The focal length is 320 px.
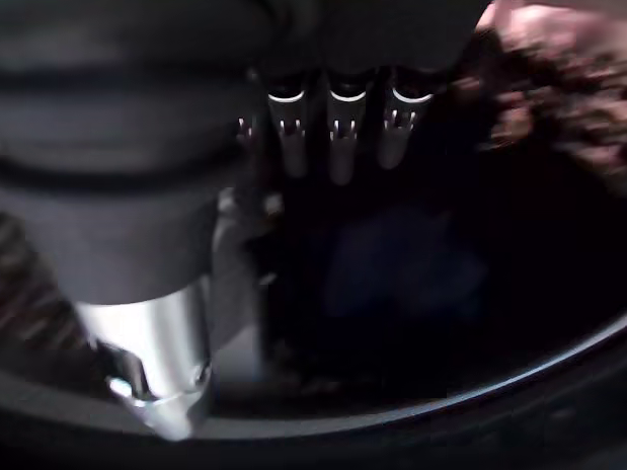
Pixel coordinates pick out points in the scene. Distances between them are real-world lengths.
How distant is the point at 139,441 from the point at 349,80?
0.626 ft

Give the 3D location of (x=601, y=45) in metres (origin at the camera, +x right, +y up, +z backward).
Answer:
(0.109, 0.072, -0.127)

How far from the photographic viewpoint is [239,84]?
5.3cm

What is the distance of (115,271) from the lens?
2.35 inches

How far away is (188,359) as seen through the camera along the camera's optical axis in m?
0.081

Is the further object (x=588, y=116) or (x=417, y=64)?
(x=588, y=116)

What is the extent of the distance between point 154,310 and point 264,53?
5.5 centimetres

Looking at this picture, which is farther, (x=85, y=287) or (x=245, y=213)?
(x=245, y=213)

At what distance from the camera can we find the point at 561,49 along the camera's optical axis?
12.8 centimetres

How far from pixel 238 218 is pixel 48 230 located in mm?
90

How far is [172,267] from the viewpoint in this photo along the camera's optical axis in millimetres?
65

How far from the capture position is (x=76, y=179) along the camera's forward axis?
4.9 cm

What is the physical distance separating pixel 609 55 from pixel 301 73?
12.0 cm

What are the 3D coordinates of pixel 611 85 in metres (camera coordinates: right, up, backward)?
(0.117, 0.059, -0.132)

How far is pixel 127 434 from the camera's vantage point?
154 millimetres

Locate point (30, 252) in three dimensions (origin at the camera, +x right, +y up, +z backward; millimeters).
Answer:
(-116, -7, -128)

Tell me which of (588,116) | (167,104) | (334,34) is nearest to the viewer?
(167,104)

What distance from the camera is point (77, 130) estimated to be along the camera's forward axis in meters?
0.044

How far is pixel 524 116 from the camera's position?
0.454ft

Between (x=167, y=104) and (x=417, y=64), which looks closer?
(x=167, y=104)

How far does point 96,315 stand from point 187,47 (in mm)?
56

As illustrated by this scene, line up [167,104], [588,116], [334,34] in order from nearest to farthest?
1. [167,104]
2. [334,34]
3. [588,116]

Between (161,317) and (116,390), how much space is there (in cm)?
2.9
